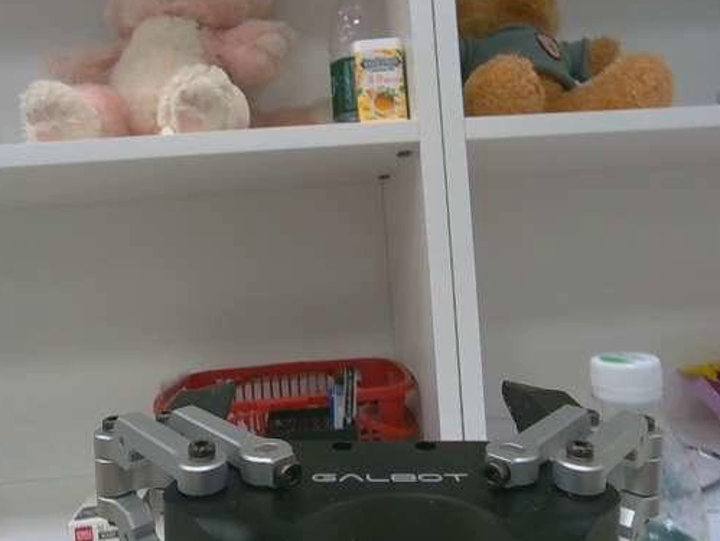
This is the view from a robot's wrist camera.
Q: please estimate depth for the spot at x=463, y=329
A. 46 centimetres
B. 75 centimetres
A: A.
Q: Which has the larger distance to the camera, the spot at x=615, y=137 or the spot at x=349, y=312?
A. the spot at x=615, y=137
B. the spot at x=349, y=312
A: B.
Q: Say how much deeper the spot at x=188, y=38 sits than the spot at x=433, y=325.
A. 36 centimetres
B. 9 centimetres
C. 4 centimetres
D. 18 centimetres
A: B.
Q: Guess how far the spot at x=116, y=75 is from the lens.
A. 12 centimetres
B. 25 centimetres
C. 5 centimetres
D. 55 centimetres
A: D.
